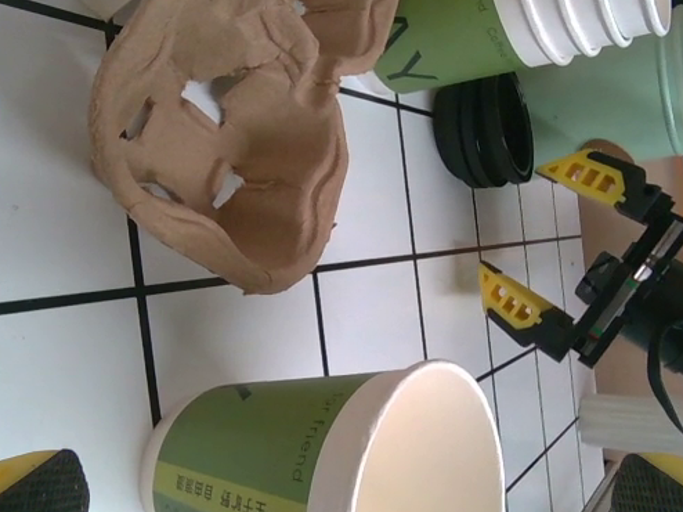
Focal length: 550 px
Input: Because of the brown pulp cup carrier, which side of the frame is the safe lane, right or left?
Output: right
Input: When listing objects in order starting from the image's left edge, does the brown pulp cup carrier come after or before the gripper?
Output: before
